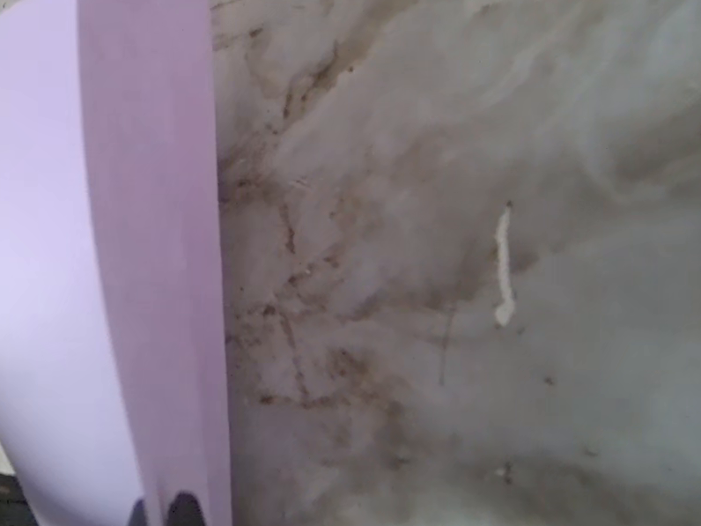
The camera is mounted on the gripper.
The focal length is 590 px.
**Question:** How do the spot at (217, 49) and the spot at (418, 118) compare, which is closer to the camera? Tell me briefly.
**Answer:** It looks like the spot at (418, 118) is nearer.

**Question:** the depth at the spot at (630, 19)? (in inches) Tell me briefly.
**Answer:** Somewhere near 4.1 inches.

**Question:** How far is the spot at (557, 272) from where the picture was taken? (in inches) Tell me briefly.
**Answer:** I'd say 4.4 inches.

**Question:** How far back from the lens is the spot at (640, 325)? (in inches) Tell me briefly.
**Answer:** It's 4.2 inches away.

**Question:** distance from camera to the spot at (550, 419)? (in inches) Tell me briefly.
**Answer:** Roughly 4.5 inches.

